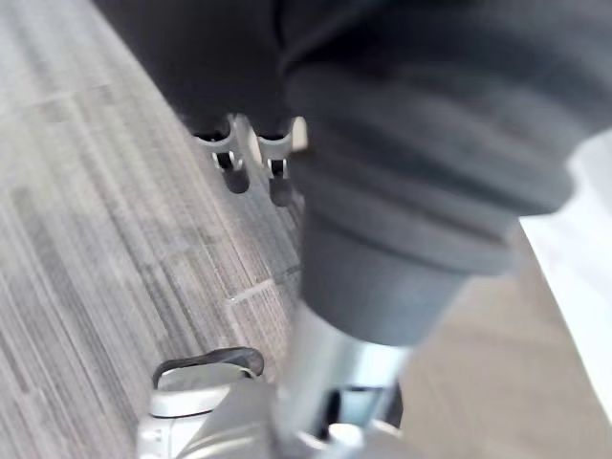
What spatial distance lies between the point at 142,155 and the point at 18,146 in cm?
19.5

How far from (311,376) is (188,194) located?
566mm

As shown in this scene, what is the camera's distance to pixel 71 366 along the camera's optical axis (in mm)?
484

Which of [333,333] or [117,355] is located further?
[117,355]

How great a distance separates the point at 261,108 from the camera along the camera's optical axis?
8.0 cm

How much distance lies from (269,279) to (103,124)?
1.403ft

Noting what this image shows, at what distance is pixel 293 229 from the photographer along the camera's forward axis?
0.62m

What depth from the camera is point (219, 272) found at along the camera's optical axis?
0.57 m

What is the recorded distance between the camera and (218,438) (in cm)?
11.1

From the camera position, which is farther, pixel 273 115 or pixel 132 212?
pixel 132 212

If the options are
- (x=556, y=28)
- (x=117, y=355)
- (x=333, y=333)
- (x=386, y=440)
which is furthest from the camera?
(x=117, y=355)

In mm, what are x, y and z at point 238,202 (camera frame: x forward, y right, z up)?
(597, -157, 75)

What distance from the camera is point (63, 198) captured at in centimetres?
51.2

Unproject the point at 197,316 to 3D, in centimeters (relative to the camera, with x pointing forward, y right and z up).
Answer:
(54.8, -22.1, -14.8)

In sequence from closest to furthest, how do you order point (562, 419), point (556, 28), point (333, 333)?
point (556, 28)
point (333, 333)
point (562, 419)

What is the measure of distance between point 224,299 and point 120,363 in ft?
0.65

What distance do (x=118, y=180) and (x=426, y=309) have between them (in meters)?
0.63

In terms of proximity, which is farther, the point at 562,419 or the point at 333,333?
the point at 562,419

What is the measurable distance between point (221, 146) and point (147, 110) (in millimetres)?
553

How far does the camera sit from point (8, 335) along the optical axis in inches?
18.25

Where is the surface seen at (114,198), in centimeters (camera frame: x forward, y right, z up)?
(53.4, -36.8, 7.4)

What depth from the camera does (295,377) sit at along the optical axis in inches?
3.29

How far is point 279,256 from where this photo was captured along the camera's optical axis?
60.8cm
